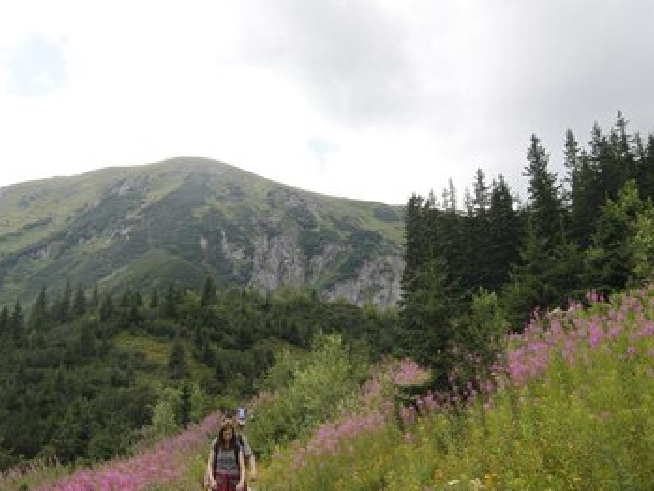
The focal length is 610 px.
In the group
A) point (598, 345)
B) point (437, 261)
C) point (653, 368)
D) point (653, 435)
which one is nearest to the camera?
point (653, 435)

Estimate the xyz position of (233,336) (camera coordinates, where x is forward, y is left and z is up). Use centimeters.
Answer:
(7214, 1121, -1062)

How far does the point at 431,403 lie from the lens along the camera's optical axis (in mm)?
10659

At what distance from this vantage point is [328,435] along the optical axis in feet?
40.4

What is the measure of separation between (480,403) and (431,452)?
1228 mm

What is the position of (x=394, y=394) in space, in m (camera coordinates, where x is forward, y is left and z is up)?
(12.30, -1.20, -2.82)

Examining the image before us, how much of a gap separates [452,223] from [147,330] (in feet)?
129

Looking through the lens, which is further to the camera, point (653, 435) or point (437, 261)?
point (437, 261)

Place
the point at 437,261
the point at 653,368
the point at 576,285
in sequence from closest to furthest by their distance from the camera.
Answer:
the point at 653,368 → the point at 437,261 → the point at 576,285

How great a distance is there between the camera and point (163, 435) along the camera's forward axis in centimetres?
2380

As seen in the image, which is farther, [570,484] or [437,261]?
[437,261]

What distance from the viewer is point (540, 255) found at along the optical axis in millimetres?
28947

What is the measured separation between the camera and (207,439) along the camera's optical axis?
1796 cm

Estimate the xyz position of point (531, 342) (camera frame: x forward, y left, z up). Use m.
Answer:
(12.36, -3.70, -1.76)

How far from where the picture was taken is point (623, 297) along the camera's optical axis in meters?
12.8

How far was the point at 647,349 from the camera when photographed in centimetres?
898

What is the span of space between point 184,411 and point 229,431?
1030 inches

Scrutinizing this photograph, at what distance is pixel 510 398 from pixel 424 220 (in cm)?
4225

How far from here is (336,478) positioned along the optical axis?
10.8m

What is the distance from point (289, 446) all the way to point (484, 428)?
8162 millimetres

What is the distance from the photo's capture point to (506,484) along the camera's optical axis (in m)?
6.90

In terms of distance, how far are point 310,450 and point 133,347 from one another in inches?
2287

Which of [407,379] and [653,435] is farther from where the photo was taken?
[407,379]
